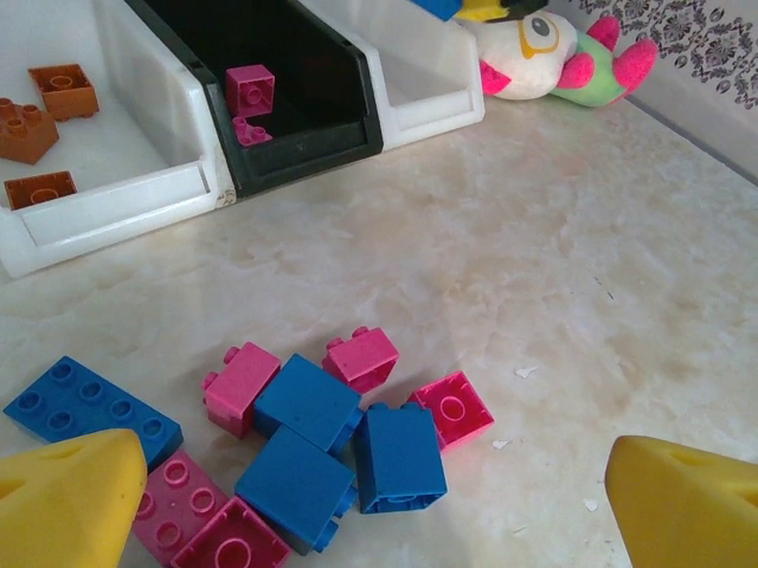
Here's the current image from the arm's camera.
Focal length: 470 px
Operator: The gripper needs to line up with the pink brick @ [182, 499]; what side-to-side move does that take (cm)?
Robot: left: 7.6
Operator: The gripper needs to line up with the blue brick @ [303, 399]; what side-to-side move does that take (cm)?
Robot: left: 3.2
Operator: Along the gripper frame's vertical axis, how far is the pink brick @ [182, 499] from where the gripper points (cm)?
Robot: down: 8.4
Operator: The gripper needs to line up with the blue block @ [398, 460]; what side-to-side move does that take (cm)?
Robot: right: 1.0
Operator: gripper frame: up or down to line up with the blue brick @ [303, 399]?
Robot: down
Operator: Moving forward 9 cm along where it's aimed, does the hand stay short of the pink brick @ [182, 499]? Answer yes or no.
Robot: No.
